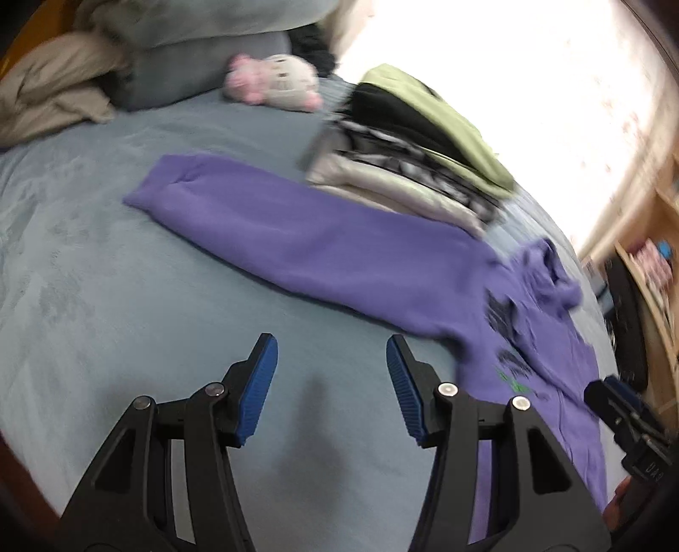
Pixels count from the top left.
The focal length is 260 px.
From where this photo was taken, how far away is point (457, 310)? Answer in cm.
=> approx. 30.1 cm
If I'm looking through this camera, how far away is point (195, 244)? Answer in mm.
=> approx. 230 mm
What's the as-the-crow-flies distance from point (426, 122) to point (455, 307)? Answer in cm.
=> approx. 25.4 cm
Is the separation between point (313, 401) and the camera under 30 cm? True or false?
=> true
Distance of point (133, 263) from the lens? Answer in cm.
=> approx. 18.6 cm
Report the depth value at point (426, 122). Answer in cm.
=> approx. 30.8 cm
